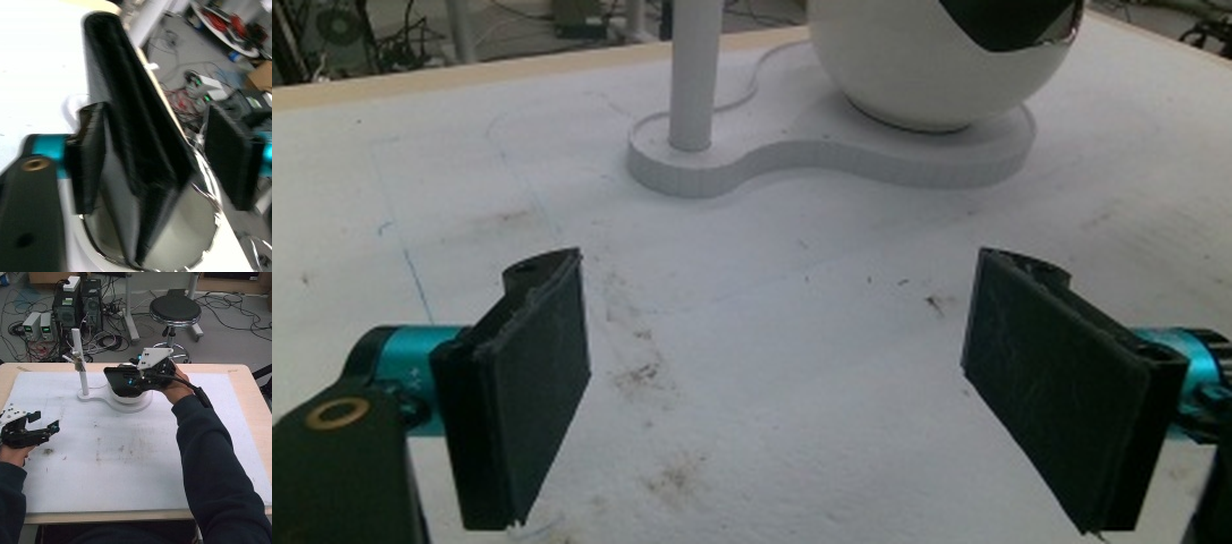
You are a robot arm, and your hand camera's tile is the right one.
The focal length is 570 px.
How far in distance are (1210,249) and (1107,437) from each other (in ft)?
0.916

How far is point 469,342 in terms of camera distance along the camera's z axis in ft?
0.232

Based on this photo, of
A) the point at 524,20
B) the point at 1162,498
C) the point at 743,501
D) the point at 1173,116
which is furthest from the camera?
the point at 524,20

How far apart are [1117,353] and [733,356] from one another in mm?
133

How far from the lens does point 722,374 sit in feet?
0.620

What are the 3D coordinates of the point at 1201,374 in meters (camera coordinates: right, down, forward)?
(0.060, 0.014, 0.078)

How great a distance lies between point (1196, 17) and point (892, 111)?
4081 mm

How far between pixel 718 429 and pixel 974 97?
20.5cm

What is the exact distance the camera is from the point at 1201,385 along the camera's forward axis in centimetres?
7.7

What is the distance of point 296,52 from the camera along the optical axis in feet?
3.908

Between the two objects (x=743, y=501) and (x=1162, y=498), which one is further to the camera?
(x=1162, y=498)

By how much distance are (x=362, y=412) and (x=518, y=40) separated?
2149 millimetres

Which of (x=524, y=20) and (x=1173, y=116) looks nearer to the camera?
(x=1173, y=116)

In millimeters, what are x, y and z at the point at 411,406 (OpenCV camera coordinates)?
(-44, 17, 71)

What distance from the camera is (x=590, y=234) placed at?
0.234 meters

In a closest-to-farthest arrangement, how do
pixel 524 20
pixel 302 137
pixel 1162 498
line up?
pixel 1162 498, pixel 302 137, pixel 524 20

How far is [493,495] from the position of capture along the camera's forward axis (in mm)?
71

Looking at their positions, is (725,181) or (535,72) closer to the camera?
(725,181)

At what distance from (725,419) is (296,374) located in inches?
5.19

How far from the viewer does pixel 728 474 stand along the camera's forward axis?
0.163 meters

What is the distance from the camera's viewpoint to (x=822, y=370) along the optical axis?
19.6 cm

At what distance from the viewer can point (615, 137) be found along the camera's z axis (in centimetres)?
29.3

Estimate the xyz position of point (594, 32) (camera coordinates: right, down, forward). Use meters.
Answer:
(-0.562, -0.856, 2.016)
